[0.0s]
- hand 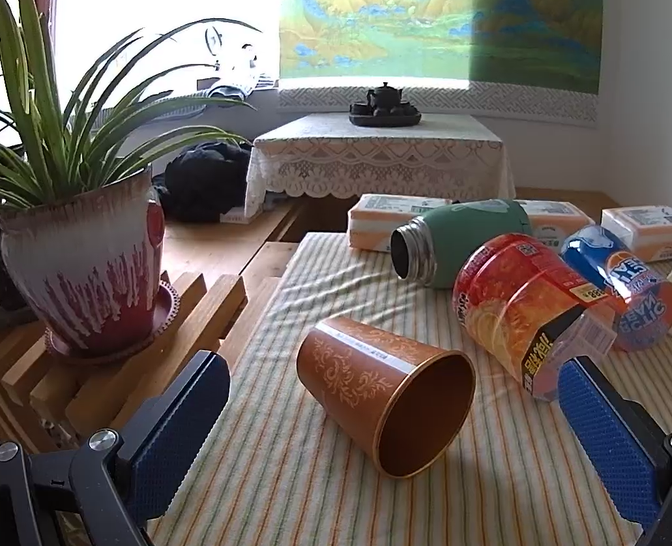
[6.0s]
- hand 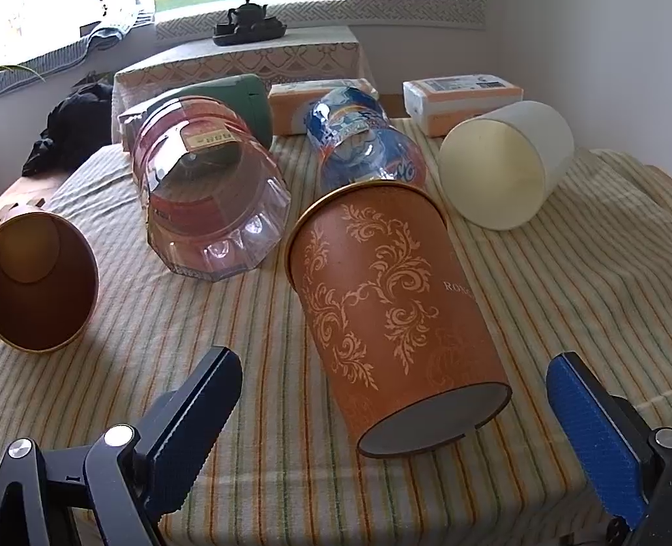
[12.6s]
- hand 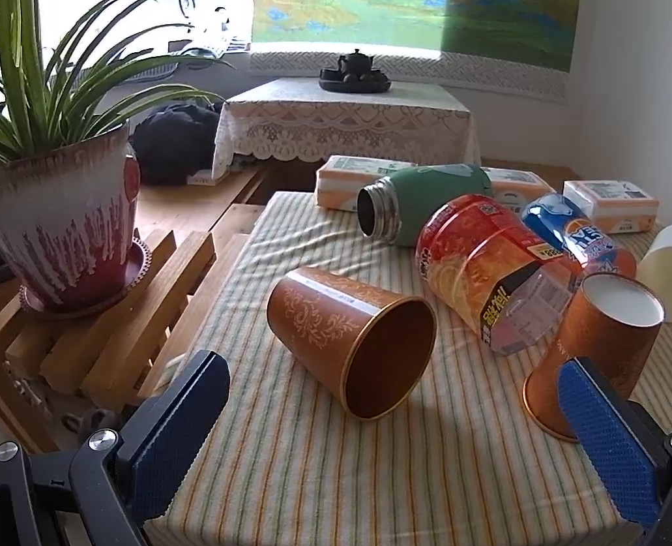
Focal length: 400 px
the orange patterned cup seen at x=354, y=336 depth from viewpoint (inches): 7
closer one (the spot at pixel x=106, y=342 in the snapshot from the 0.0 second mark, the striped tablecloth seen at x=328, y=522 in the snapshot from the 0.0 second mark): striped tablecloth seen at x=328, y=522 in the snapshot from the 0.0 second mark
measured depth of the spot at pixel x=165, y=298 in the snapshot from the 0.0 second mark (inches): 15
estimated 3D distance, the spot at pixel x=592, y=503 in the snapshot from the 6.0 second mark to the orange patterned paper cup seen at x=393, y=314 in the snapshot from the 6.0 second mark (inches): 5
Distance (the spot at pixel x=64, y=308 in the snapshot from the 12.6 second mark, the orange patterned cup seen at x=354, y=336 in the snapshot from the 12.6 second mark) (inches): 11
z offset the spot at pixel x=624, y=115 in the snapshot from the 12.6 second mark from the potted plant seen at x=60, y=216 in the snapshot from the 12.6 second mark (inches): 36
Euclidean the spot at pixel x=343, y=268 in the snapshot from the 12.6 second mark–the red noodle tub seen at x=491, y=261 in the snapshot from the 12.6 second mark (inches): 6
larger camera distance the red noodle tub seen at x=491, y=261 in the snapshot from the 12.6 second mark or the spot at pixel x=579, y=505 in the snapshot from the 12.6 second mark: red noodle tub seen at x=491, y=261 in the snapshot from the 12.6 second mark
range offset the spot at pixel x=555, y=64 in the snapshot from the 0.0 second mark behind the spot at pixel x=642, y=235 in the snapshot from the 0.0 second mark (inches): 40
